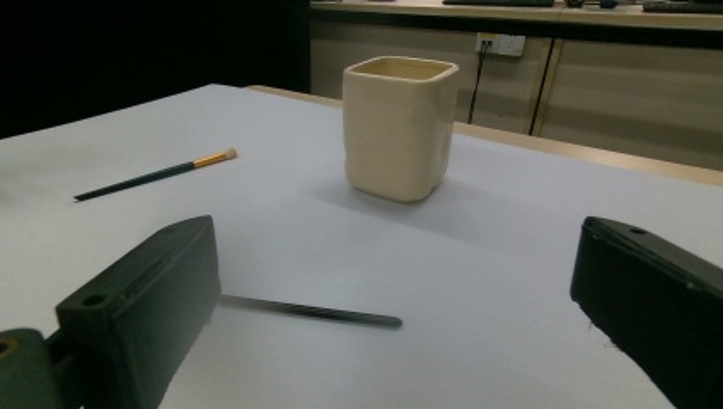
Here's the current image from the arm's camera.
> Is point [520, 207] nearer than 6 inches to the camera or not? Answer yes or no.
No
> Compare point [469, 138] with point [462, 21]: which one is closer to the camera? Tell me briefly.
Point [469, 138] is closer to the camera.
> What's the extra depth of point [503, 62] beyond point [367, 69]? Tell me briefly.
Looks like 42.0 inches.
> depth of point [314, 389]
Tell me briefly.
The camera is 7.4 inches from point [314, 389].
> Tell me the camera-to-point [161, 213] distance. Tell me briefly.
12.7 inches, roughly.
